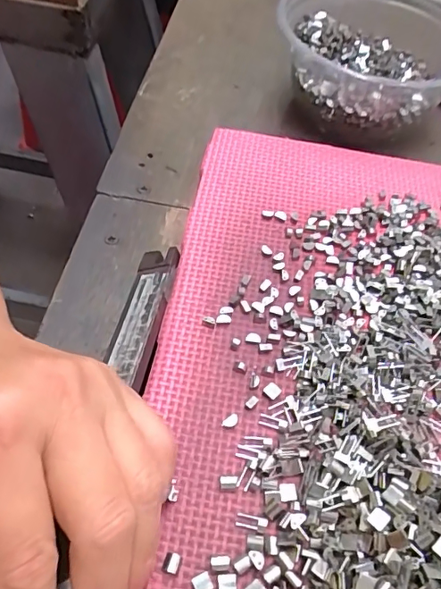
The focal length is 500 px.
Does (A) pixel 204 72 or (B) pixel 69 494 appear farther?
(A) pixel 204 72

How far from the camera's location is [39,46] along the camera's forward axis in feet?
1.92

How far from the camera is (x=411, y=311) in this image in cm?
24.9

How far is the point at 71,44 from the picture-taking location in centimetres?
57.7

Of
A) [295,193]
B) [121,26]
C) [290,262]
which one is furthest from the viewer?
[121,26]

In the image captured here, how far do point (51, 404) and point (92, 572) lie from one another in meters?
0.05

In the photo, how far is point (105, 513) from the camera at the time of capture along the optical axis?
0.14 m

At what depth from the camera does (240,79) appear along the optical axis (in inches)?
15.60

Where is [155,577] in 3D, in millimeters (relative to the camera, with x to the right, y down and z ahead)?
(-23, 101, 171)

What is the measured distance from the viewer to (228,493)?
19.1 centimetres

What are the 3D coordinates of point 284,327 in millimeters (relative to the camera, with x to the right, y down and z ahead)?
(31, 16, 239)

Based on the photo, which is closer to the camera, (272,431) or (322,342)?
(272,431)

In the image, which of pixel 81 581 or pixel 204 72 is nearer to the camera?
pixel 81 581

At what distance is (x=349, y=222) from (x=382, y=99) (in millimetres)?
103

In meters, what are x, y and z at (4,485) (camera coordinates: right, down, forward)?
(-0.058, 0.051, 0.129)

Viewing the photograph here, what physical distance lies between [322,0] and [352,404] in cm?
30.9

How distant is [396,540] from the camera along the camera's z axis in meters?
0.17

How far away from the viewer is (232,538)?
0.18 meters

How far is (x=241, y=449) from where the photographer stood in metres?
0.20

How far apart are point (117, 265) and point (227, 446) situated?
122 mm

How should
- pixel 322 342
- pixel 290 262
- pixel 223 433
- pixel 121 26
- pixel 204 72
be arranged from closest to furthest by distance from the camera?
pixel 223 433 < pixel 322 342 < pixel 290 262 < pixel 204 72 < pixel 121 26

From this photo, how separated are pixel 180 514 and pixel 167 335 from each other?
82 mm

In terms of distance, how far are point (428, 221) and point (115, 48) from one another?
807 millimetres
